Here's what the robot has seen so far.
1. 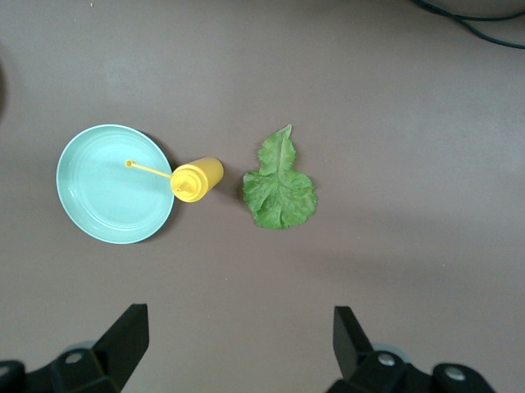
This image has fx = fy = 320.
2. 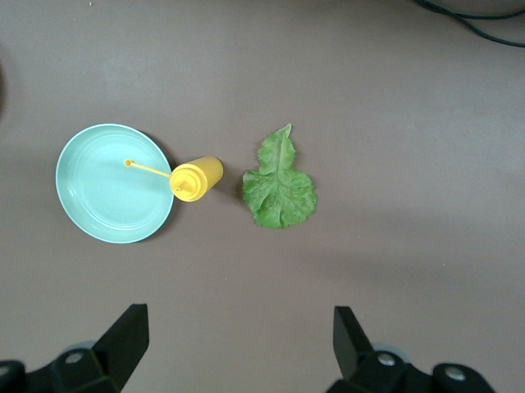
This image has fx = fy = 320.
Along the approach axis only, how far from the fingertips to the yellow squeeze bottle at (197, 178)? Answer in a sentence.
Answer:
It's 9.0 in.
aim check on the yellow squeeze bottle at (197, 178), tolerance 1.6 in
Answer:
No
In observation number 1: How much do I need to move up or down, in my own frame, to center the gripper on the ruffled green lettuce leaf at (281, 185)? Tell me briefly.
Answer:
Looks like 1.5 in up.
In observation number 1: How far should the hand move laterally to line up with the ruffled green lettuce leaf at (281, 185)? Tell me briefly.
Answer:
Best guess: 1.6 in to the right.
